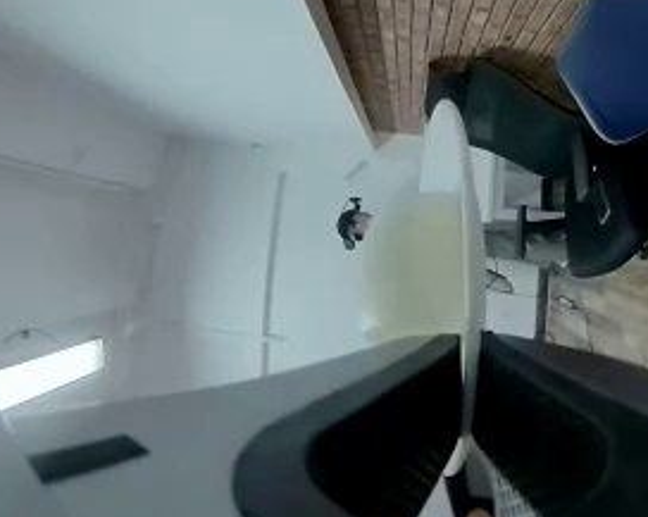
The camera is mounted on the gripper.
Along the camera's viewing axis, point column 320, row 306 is 2.8 m out.
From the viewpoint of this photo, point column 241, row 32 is 1.0 m away.
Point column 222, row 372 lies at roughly 3.0 m from the camera.
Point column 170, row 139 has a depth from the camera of 2.9 m.
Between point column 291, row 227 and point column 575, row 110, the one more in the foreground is point column 575, row 110.
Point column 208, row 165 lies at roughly 2.9 m from the camera.
